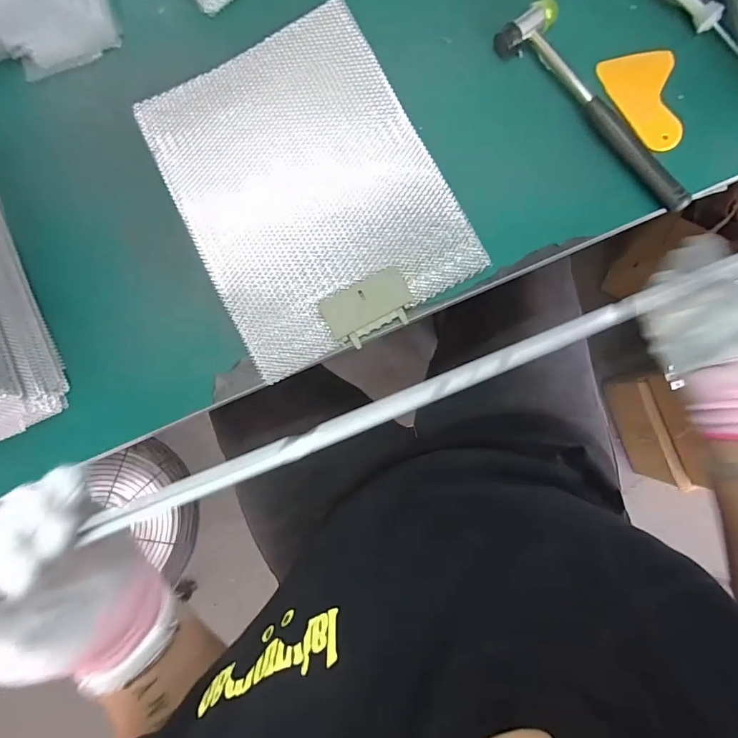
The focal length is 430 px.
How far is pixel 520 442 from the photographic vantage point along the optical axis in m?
0.533

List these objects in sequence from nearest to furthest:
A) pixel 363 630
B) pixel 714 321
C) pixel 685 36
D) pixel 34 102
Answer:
pixel 363 630 → pixel 714 321 → pixel 685 36 → pixel 34 102

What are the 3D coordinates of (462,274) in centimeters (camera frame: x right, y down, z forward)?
(9.2, -9.3, 41.5)

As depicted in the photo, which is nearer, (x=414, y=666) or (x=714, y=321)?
(x=414, y=666)

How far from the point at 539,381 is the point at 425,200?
271 millimetres

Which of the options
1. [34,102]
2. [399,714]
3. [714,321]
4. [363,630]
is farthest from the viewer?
[34,102]

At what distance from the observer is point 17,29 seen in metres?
0.434

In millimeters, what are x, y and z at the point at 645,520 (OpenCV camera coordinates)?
(661, 359, 1011)

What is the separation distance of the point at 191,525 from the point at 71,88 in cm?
87.7

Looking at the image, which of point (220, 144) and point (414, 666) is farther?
point (220, 144)

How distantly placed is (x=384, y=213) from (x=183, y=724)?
1.381ft

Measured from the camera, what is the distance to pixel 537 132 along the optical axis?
0.449 meters

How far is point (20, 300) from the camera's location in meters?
0.452

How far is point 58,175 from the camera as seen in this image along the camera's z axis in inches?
19.42

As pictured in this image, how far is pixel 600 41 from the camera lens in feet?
1.403

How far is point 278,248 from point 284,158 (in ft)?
0.318

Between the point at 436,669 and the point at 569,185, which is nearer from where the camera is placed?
the point at 436,669

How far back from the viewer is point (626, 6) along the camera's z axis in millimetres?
418

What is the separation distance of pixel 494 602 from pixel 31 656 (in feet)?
0.813

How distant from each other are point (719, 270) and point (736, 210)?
76.6cm

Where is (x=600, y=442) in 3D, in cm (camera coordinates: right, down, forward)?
(29.4, 9.1, 53.5)

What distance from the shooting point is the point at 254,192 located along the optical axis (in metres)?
0.447

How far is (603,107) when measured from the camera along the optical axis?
402 millimetres
